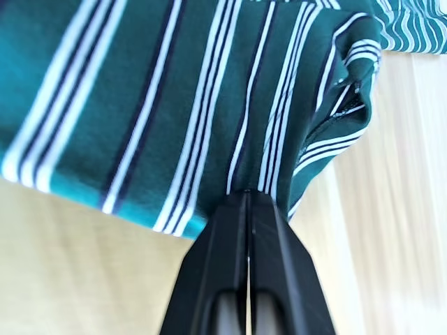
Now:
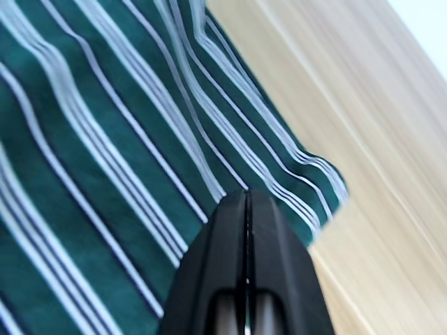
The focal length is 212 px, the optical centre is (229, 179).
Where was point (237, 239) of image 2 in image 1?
on the gripper
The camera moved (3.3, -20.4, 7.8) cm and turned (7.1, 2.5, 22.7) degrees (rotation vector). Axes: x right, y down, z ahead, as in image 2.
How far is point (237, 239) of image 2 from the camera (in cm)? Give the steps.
Match in image 1: it moves with the camera, so can't triangulate
Estimated depth ≈ 6.5 cm
